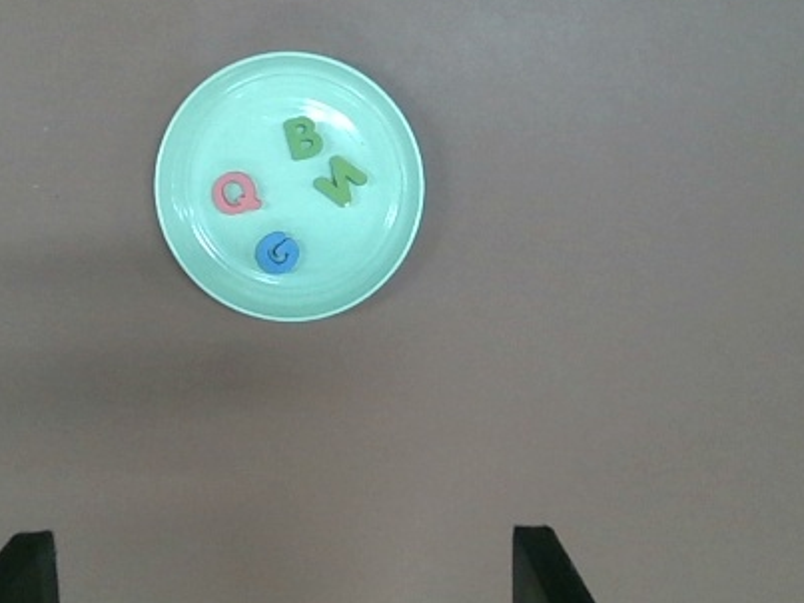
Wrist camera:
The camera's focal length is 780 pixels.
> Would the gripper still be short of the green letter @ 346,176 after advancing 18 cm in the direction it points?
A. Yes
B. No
A.
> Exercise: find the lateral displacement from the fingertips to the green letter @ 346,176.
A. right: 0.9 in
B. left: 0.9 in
A.
